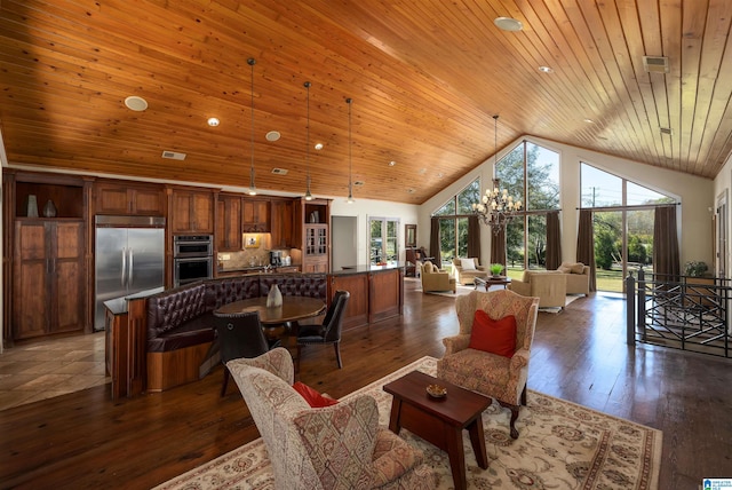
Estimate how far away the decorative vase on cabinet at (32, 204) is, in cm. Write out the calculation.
Opposite edges: (32, 194), (32, 217)
Actual span ≈ 36.7 cm
Apparent span = 217 - 194 = 23 px
Focal length ≈ 330 px
Depth = focal length * actual span / apparent span = 330 * 36.7 / 23 = 526.6 cm
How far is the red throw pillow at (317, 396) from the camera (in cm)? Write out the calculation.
Opposite edges: (293, 384), (335, 404)
Actual span ≈ 25.6 cm
Apparent span = sqrt((335 - 293)^2 + (404 - 384)^2) = 47 px
Depth = focal length * actual span / apparent span = 330 * 25.6 / 47 = 179.7 cm
